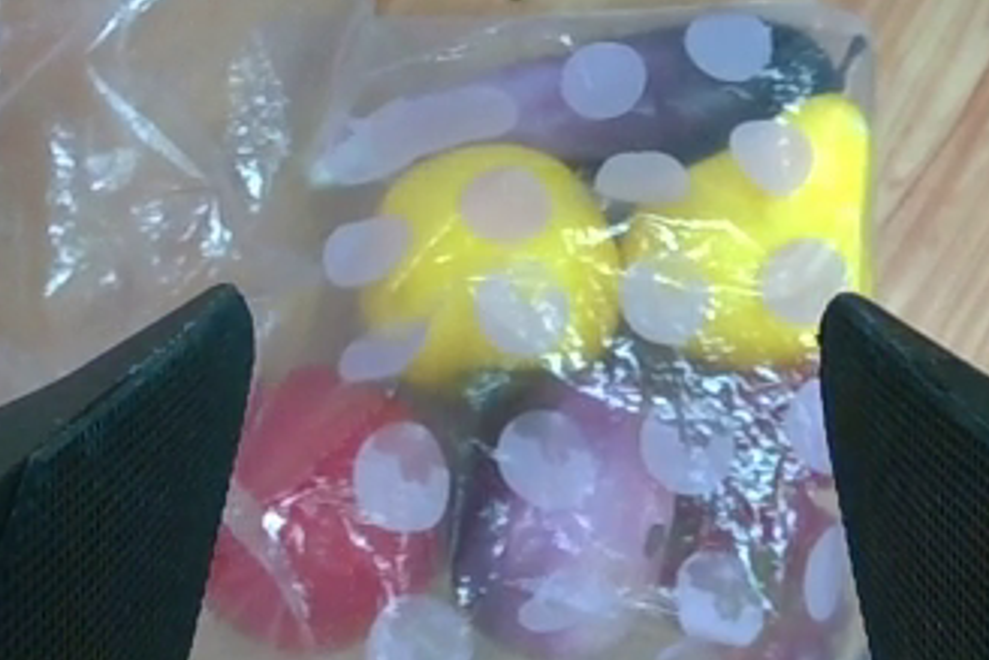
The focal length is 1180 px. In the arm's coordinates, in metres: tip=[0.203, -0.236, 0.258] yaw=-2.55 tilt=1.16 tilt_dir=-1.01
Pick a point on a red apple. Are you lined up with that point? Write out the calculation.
Red apple: at (345, 483)
Spot straight below the gripper: (497, 433)
Gap right in the picture ~ -0.035 m
Gap up in the picture ~ -0.013 m
Picture right, in the arm's axes = (cos(yaw), sin(yaw)) = (cos(-2.55), sin(-2.55)) = (-0.830, -0.558)
Picture up, in the arm's axes = (-sin(yaw), cos(yaw)) = (0.558, -0.830)
Move = gap right * picture right + gap up * picture up = -0.035 * (-0.830, -0.558) + (-0.013) * (0.558, -0.830) = (0.022, 0.030) m
Target = tip + move = (0.203, -0.236) + (0.022, 0.030) = (0.225, -0.206) m
Length of the move = sqrt(0.022**2 + 0.030**2) = 0.037 m
Lined up (within 0.02 m)? 0.037 >= 0.02, so no
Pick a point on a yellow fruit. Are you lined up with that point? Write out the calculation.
Yellow fruit: at (734, 272)
Spot straight below the gripper: (497, 433)
Gap right in the picture ~ 0.066 m
Gap up in the picture ~ 0.046 m
Picture right, in the arm's axes = (cos(yaw), sin(yaw)) = (cos(-2.55), sin(-2.55)) = (-0.830, -0.558)
Picture up, in the arm's axes = (-sin(yaw), cos(yaw)) = (0.558, -0.830)
Move = gap right * picture right + gap up * picture up = 0.066 * (-0.830, -0.558) + 0.046 * (0.558, -0.830) = (-0.029, -0.075) m
Target = tip + move = (0.203, -0.236) + (-0.029, -0.075) = (0.174, -0.311) m
Length of the move = sqrt((-0.029)**2 + (-0.075)**2) = 0.080 m
Lined up (within 0.02 m)? 0.080 >= 0.02, so no
